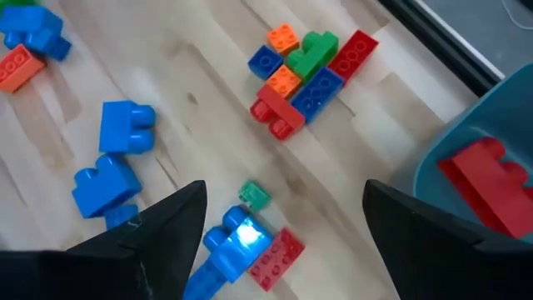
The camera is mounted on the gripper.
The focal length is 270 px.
To widen the gap between the chunky red block located at (487, 180) and the blue block located at (128, 117), which way in the picture should the chunky red block located at (487, 180) be slid, right or left?
Answer: right
A scan reads the image's pixels row by row starting from the bottom. Which does it reach first, the chunky red block located at (487, 180) or the blue block located at (128, 117)?
Answer: the chunky red block
When the blue block located at (128, 117) is pulled away from the chunky red block located at (487, 180), which side of the blue block located at (128, 117) goes last, left or right?
Answer: right
If paint floods the photo upward from the bottom, does the blue block located at (128, 117) stay clear of it longer than the chunky red block located at (487, 180)?
Answer: yes
